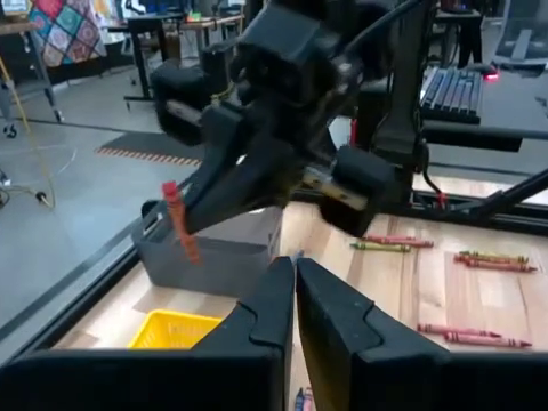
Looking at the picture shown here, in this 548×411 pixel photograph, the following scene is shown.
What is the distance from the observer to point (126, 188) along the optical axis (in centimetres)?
263.6

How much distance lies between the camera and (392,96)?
57.3cm

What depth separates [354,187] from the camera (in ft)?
0.761

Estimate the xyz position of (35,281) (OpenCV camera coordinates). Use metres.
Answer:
(-1.197, 0.382, 1.802)

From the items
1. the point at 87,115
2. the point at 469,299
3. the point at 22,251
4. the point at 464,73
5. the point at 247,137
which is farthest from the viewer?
the point at 87,115

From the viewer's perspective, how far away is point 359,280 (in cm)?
53.1

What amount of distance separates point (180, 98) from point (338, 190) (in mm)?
131

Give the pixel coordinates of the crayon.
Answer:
(176, 223)

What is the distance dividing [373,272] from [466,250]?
0.158 m

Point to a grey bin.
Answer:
(204, 250)

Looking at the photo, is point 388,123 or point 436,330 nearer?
point 436,330

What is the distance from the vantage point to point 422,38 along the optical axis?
0.522 meters

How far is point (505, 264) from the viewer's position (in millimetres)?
539

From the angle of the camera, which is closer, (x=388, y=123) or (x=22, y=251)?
(x=388, y=123)

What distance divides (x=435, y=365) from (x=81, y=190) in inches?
117.11

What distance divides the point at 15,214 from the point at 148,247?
96.84 inches

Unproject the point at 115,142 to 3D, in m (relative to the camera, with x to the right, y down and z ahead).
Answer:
(-1.489, -0.596, 3.426)

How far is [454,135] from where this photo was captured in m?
0.874

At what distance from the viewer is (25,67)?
406.2 centimetres
